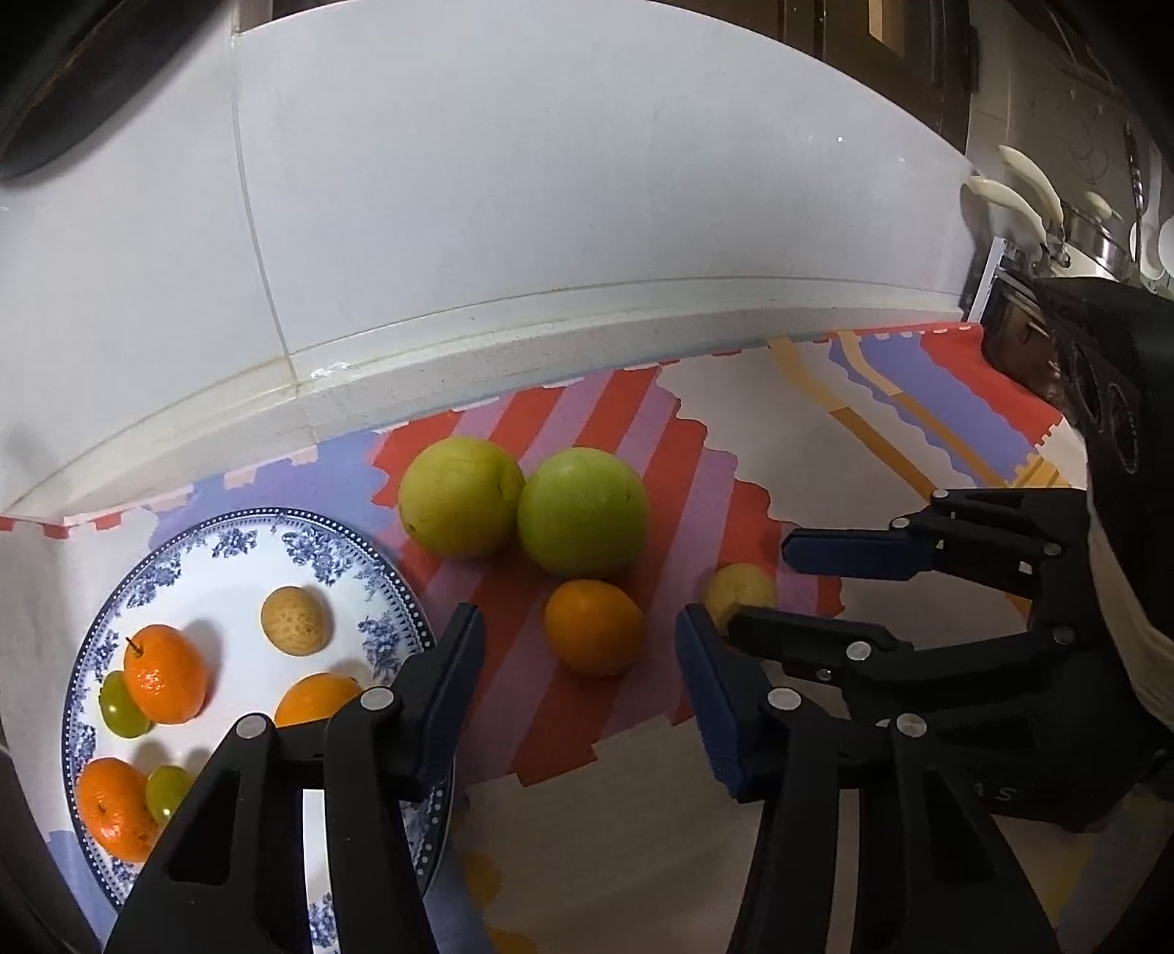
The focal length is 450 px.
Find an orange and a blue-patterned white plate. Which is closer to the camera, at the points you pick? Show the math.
Orange: at (593, 624), depth ≈ 13.7 cm
Blue-patterned white plate: at (205, 584), depth ≈ 15.8 cm
Depths: 13.7 < 15.8
Closer to the camera: orange
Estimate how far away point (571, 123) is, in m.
0.17
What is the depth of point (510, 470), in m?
0.17
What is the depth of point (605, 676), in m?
0.15
